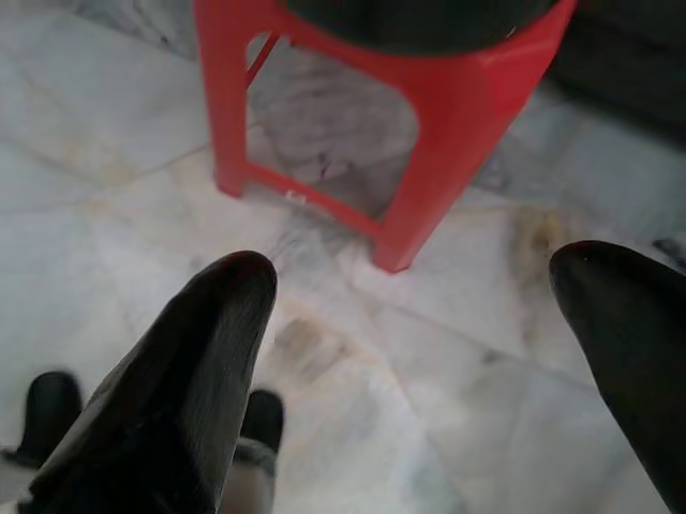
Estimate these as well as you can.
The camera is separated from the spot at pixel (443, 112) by 32.8 cm.
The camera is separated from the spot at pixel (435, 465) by 63.1 cm.
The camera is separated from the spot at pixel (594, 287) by 8.7 cm.
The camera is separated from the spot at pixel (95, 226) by 65.3 cm.
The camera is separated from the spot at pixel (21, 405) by 58.5 cm.
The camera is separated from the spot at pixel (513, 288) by 70.9 cm.
